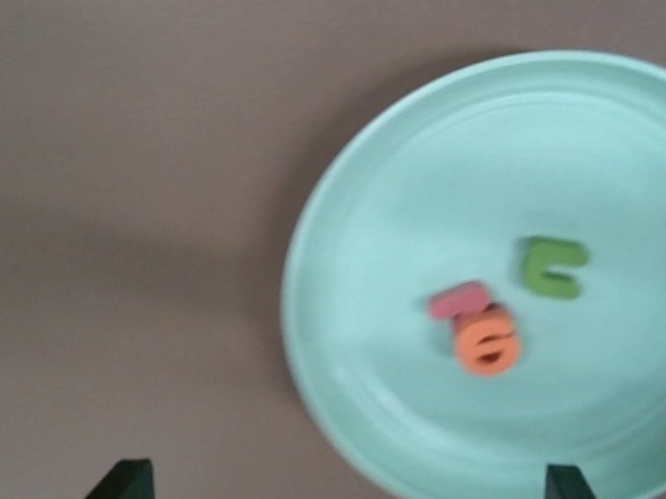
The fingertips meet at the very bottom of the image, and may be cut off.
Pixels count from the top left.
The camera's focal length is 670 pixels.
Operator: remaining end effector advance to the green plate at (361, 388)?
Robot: 4.6 inches
